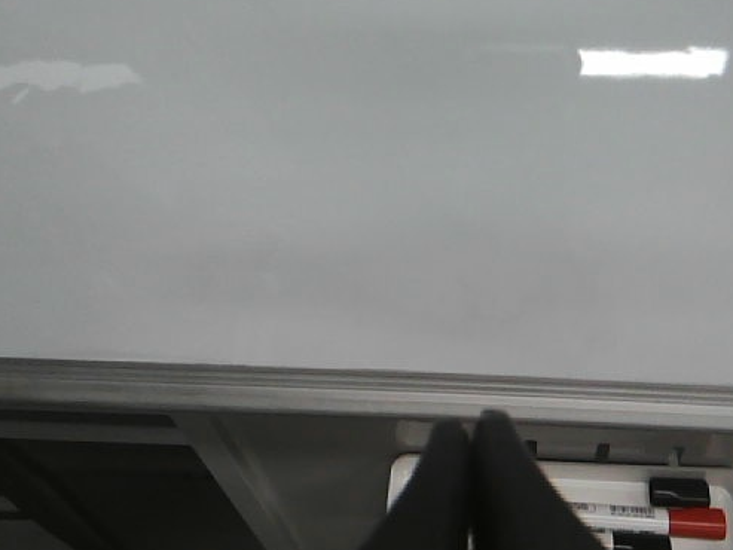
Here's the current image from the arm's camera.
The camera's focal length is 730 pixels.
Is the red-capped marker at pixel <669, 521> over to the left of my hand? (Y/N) N
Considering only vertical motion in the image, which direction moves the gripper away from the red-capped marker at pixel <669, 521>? Up
